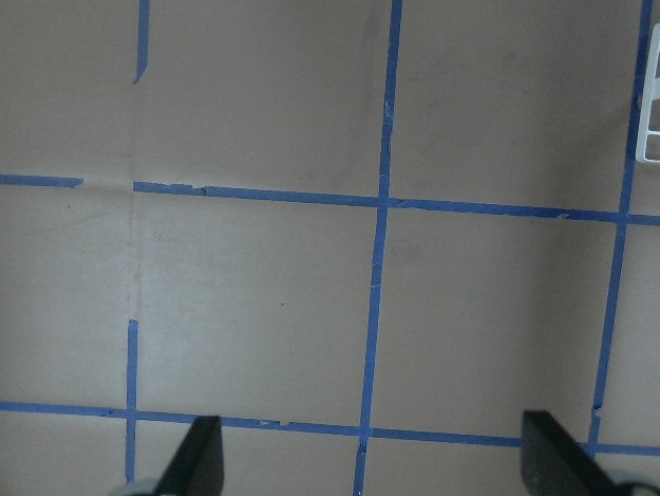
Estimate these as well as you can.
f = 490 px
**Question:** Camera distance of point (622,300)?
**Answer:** 49.3 centimetres.

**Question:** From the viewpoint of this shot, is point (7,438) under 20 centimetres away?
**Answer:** Nope.

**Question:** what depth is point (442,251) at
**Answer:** 49.3 centimetres.

